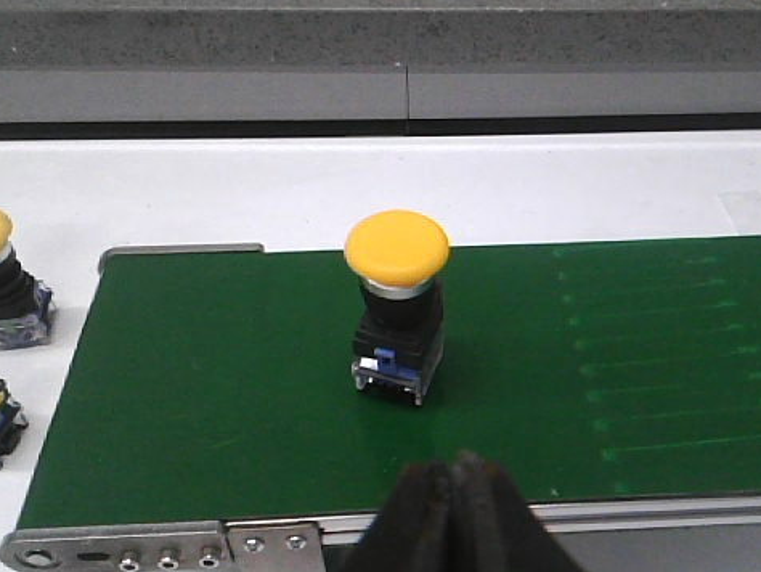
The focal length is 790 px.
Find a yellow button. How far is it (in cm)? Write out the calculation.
Pixel: (395, 248)
Edge pixels: (345, 248), (448, 248)
Span in the image = 448 − 345 = 103 px
True span ≈ 3.8 cm
Depth = focal length × true span / span in the image = 790 × 3.8 / 103 = 29.1 cm
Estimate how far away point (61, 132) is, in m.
0.570
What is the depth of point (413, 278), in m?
0.287
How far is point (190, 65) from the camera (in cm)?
53.3
